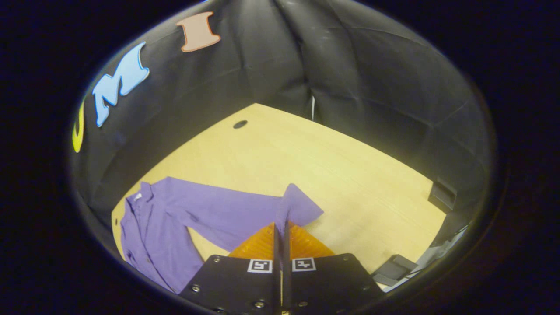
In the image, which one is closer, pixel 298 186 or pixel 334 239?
pixel 334 239

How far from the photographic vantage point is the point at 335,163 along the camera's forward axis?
244 millimetres

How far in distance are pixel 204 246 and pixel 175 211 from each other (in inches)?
4.93

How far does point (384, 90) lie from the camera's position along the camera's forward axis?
0.29 metres

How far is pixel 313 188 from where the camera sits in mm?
219

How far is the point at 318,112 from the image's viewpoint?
57.9cm

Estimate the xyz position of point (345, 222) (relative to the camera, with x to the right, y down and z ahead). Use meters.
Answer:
(0.091, 0.098, 0.164)

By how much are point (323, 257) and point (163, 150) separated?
0.62m

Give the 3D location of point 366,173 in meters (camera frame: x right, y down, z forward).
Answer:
(0.150, 0.024, 0.211)

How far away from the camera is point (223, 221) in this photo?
0.669ft

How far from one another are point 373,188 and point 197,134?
59.1 cm

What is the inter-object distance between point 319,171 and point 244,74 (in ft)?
1.67

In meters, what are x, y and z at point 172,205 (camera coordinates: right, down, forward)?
(-0.254, 0.118, 0.242)

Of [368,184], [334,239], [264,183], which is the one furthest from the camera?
[264,183]

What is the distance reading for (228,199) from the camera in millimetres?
232

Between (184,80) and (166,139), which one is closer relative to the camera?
(184,80)

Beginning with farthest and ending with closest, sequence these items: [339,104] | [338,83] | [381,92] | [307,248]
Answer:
[339,104], [338,83], [381,92], [307,248]

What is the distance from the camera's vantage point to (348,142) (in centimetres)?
27.2

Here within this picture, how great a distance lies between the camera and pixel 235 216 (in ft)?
0.68

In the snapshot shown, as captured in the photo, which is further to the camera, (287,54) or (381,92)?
(287,54)

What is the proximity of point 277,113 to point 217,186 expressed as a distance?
322mm

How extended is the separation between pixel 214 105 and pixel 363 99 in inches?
21.57

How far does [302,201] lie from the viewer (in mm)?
170
